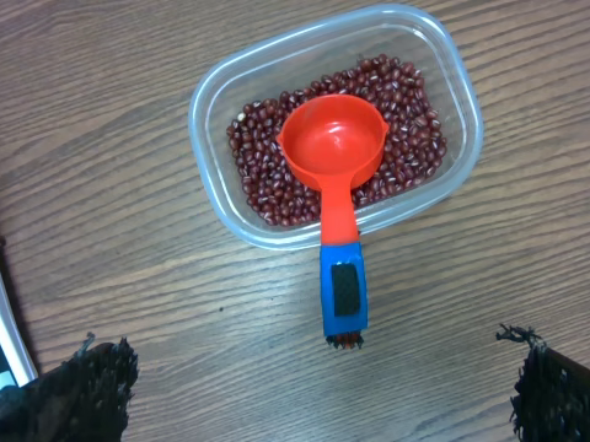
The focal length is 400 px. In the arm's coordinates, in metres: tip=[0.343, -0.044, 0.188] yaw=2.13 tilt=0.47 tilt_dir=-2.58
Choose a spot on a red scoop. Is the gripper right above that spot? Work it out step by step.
Red scoop: at (333, 145)
Where the gripper would land: (332, 297)
Gap right in the image ~ 0.001 m
Gap up in the image ~ 0.090 m
Image right, in the arm's axes = (cos(yaw), sin(yaw)) = (cos(2.13), sin(2.13)) = (-0.531, 0.848)
Image up, in the arm's axes = (-sin(yaw), cos(yaw)) = (-0.848, -0.531)
Move = gap right * image right + gap up * image up = 0.001 * (-0.531, 0.848) + 0.090 * (-0.848, -0.531) = (-0.077, -0.047) m
Target = tip + move = (0.343, -0.044) + (-0.077, -0.047) = (0.266, -0.091) m
Length of the move = sqrt((-0.077)**2 + (-0.047)**2) = 0.090 m
Lined up (within 0.02 m)? 0.090 >= 0.02, so no
